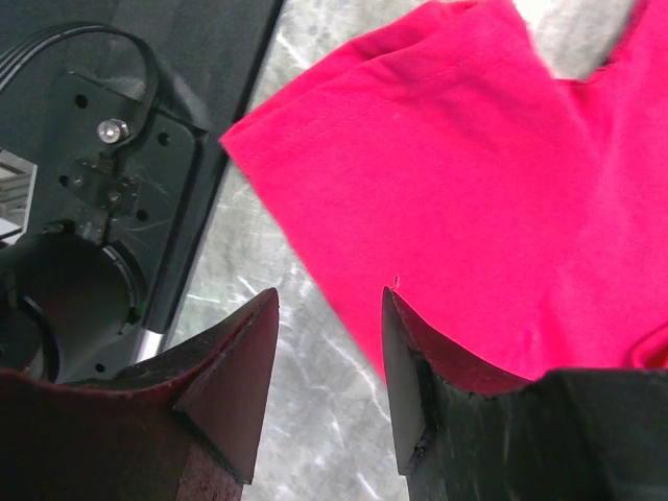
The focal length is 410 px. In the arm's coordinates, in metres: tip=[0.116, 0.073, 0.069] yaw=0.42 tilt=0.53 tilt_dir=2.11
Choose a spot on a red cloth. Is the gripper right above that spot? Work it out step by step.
Red cloth: at (430, 161)
Spot straight below the gripper: (341, 244)
Offset right in the image ≈ 0.041 m
Offset up in the image ≈ 0.042 m
Image right, in the arm's axes = (cos(yaw), sin(yaw)) = (cos(0.42), sin(0.42)) = (0.913, 0.408)
Image up, in the arm's axes = (-sin(yaw), cos(yaw)) = (-0.408, 0.913)
Move = offset right × image right + offset up × image up = 0.041 × (0.913, 0.408) + 0.042 × (-0.408, 0.913) = (0.020, 0.055) m
Goal = tip + move = (0.116, 0.073) + (0.020, 0.055) = (0.136, 0.128) m
Length of the move = √(0.020² + 0.055²) = 0.059 m
Lined up (within 0.02 m)? 0.059 ≥ 0.02, so no
